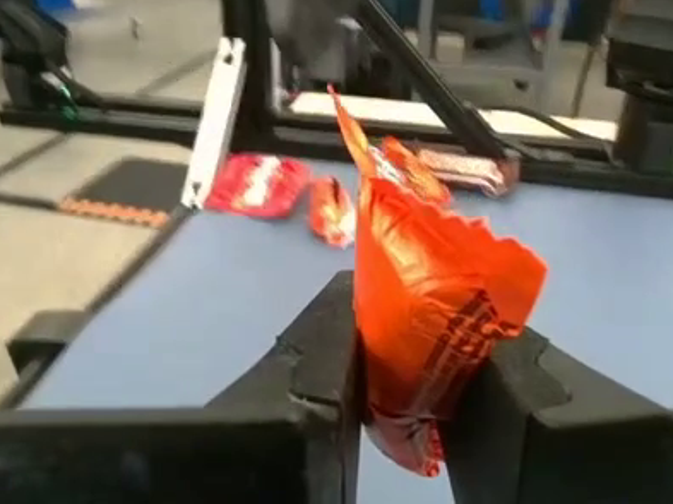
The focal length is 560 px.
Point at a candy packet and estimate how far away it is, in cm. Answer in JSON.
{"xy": [411, 400], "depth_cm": 7.8}
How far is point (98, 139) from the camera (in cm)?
267.7
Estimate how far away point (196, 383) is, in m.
0.281
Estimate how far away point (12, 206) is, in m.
2.095
